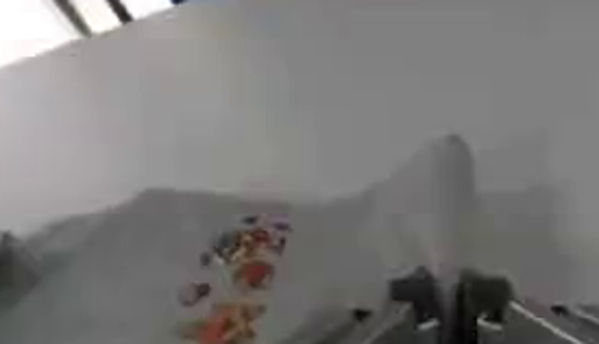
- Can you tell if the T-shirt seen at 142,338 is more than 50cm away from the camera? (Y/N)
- N
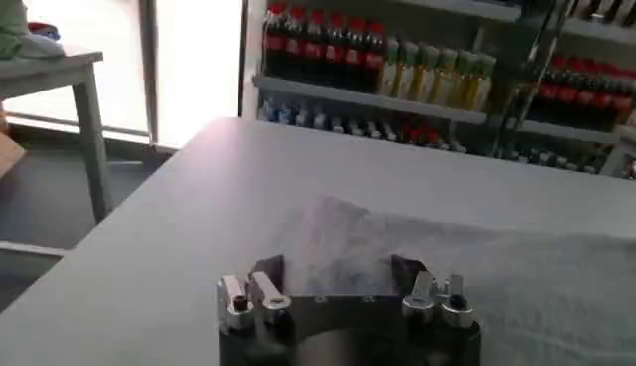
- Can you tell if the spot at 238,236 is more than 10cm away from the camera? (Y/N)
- Y
